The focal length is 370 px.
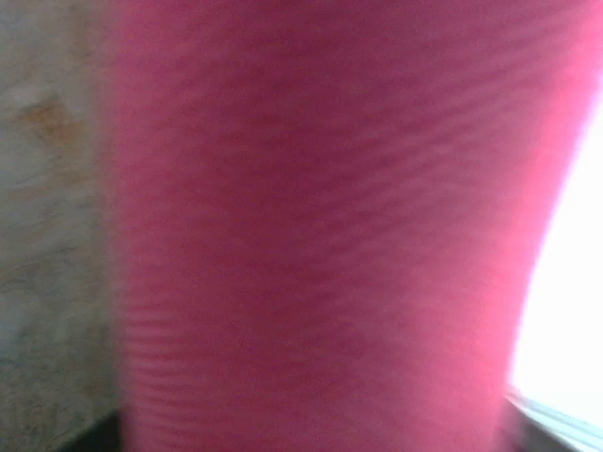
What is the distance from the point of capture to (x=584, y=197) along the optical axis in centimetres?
46.5

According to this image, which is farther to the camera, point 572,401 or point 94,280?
point 572,401

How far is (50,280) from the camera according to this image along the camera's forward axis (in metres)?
0.063

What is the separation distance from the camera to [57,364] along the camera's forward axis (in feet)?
0.221

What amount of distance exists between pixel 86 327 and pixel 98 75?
0.152ft

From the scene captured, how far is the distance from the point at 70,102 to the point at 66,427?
0.061 metres

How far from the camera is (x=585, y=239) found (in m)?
0.492

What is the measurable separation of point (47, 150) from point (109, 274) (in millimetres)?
26

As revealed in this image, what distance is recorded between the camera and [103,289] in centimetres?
7.1

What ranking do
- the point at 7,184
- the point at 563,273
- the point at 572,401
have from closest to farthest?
the point at 7,184
the point at 563,273
the point at 572,401

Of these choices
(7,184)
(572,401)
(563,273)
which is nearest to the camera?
(7,184)

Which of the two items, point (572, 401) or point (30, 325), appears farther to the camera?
point (572, 401)

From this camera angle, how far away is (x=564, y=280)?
0.540 m

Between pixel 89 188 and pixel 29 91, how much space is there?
0.056ft

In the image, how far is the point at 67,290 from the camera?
0.217 feet

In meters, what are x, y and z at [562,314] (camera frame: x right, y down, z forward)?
(0.402, 0.136, 0.572)

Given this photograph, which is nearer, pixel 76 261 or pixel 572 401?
pixel 76 261

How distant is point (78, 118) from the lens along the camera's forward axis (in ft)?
0.202

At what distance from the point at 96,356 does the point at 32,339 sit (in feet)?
0.043

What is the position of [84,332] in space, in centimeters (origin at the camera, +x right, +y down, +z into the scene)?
(-4.2, 2.0, 7.0)

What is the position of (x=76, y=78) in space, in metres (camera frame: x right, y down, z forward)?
(-0.038, -0.024, 0.060)

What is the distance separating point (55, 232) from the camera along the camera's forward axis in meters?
0.062

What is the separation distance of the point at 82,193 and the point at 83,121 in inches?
0.48
